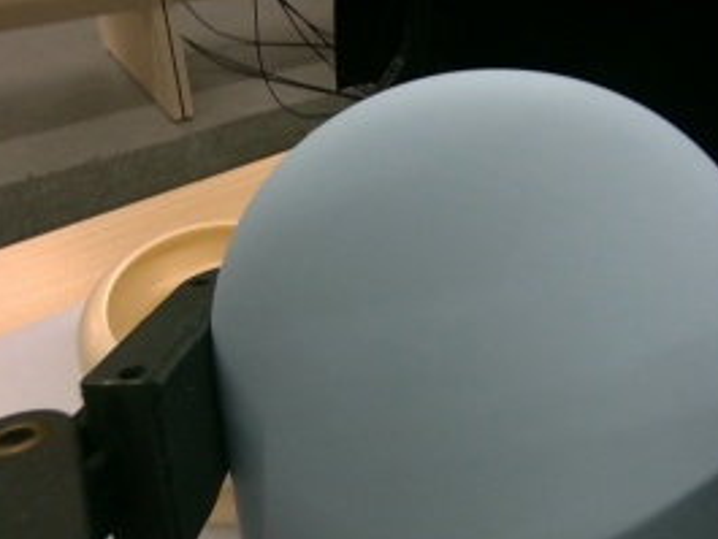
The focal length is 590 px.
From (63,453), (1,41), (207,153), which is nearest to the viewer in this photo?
(63,453)

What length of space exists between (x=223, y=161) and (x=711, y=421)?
170.0 centimetres

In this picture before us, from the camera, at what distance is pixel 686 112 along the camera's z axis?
1.00 m

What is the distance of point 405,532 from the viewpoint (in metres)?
0.07

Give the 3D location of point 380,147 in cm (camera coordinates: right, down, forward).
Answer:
(0.3, -1.5, 7.1)

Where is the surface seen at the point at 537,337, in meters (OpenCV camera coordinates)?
(0.021, 0.008, 0.066)

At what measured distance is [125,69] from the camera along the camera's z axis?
203.5 centimetres

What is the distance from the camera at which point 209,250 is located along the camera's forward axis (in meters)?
0.27

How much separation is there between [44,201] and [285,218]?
1.64 m

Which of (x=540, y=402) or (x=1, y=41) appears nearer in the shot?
(x=540, y=402)

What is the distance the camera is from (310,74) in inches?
81.23

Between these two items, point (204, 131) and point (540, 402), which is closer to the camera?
point (540, 402)

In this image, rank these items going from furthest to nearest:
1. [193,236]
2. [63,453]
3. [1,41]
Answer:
[1,41], [193,236], [63,453]

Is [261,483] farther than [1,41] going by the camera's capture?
No

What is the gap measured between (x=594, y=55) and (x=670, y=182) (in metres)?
1.19

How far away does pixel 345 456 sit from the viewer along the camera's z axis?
0.07 m

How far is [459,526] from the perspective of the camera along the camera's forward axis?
0.07 meters

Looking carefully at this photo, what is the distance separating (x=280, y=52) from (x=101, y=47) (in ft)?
2.04

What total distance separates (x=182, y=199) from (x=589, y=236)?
1.445 feet

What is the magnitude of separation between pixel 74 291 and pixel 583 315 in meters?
0.39

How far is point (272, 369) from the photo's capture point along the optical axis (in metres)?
0.07

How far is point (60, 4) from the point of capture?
147.0 centimetres

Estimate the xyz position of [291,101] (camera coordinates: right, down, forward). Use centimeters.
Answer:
(-21.6, -55.0, 193.7)
